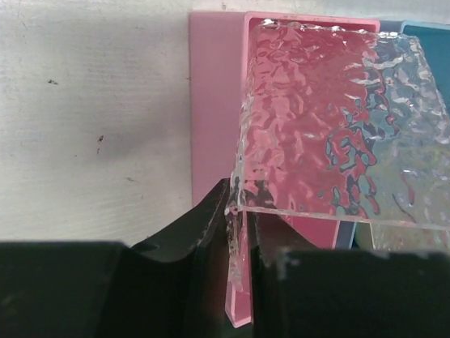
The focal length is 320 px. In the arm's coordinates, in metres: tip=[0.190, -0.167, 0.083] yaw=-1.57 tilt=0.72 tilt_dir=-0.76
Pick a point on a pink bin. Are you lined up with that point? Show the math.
Pink bin: pixel (213, 116)
Where the gripper would land, going straight down: (210, 162)
Offset right in the image: about 0.002 m
Offset up in the image: about 0.026 m
Image right, in the arm's axes = (cos(yaw), sin(yaw)) = (cos(-1.57), sin(-1.57)) = (0.001, -1.000)
Image up, in the arm's axes = (-sin(yaw), cos(yaw)) = (1.000, 0.001)
Move = offset right * image right + offset up * image up = 0.002 * (0.001, -1.000) + 0.026 * (1.000, 0.001) = (0.026, -0.002) m
Goal = tip + move = (0.190, -0.167) + (0.026, -0.002) = (0.216, -0.169) m
Length of the move = sqrt(0.026^2 + (-0.002)^2) = 0.026 m
Lined up (within 0.02 m)? 0.026 >= 0.02, so no
